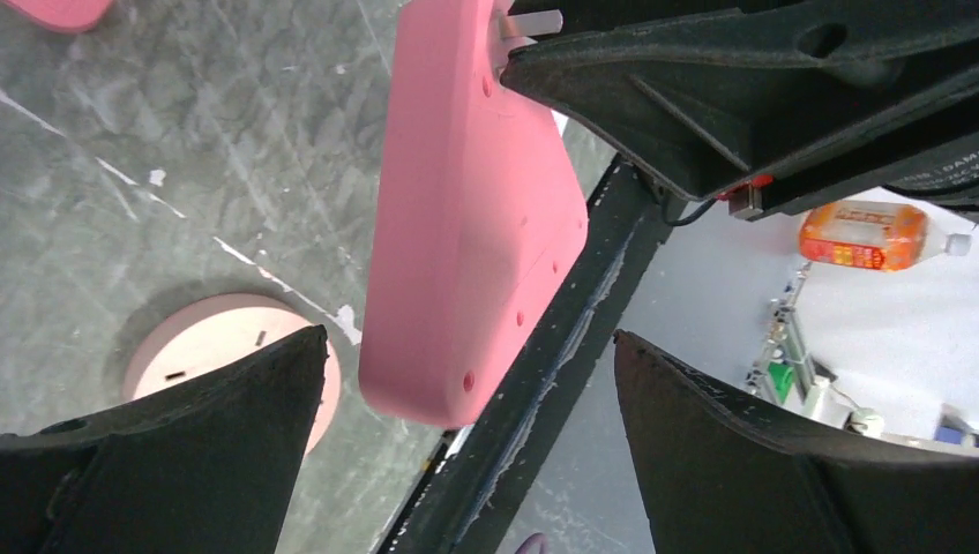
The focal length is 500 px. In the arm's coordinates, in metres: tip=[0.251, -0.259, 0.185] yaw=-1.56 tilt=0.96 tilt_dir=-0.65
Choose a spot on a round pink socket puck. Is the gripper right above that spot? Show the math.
Round pink socket puck: at (232, 323)
Going straight down, the gripper lands at: (467, 338)
Error right in the picture ≈ -0.030 m
Error up in the picture ≈ -0.023 m, after correcting for the viewing angle (in raw pixels, the point is above the landing spot)
Picture right, in the arm's axes = (cos(yaw), sin(yaw)) = (cos(-1.56), sin(-1.56)) = (0.011, -1.000)
Picture up, in the arm's axes = (-sin(yaw), cos(yaw)) = (1.000, 0.011)
Move = error right × picture right + error up × picture up = -0.030 × (0.011, -1.000) + (-0.023) × (1.000, 0.011) = (-0.023, 0.030) m
Goal = tip + move = (0.251, -0.259) + (-0.023, 0.030) = (0.228, -0.229) m
Length of the move = √((-0.023)² + 0.030²) = 0.038 m
Lined up (within 0.02 m)? 0.038 ≥ 0.02, so no
